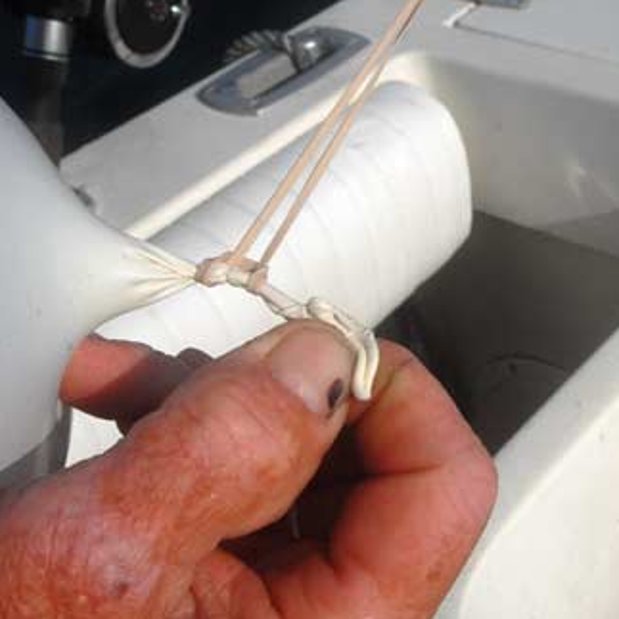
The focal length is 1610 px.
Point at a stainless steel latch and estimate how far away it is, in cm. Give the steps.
Position in the image: (276, 68)
Edges: (198, 98), (361, 35)
Size in pixels = √((361 - 198)² + (98 - 35)²) = 175 px
True size ≈ 14.0 cm
Distance from the camera = focal length · true size / size in pixels = 1610 · 14.0 / 175 = 128.8 cm
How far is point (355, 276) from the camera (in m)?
1.200
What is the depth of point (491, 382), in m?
1.495
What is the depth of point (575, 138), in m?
1.290
